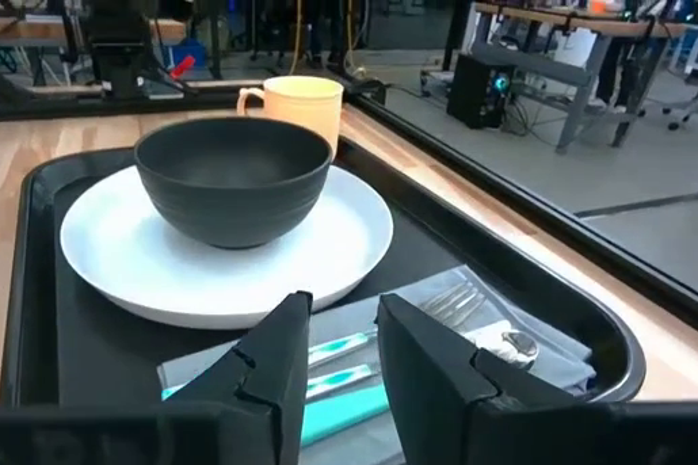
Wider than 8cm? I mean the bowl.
yes
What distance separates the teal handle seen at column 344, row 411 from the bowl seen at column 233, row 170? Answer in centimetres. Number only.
25.7
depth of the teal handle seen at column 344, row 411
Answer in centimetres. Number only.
21.7
